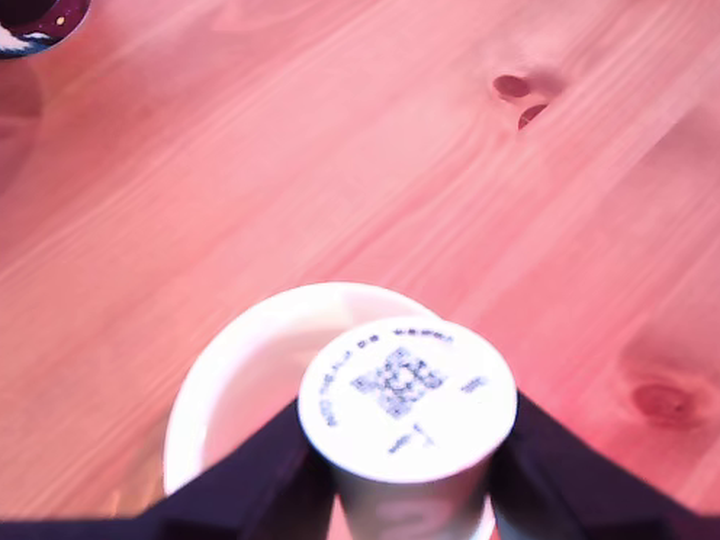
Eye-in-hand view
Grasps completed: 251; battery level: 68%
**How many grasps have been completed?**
251 grasps have been completed.

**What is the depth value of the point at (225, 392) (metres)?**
Approximately 0.173 m.

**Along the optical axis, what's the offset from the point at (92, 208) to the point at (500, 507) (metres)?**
Just about -0.152 m.

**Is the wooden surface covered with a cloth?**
No, it's bare.

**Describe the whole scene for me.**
The camera looks down at a pinkish wooden surface with visible grain and knots. Near the bottom, dark gripper fingers are around an item with a round white top printed with a square code, above a round white-rimmed object. Part of a dark, shiny object shows in the top left corner.

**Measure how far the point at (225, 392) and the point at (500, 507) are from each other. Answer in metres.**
Around 0.087 m, point to point.

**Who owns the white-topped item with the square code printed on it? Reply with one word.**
Unknown

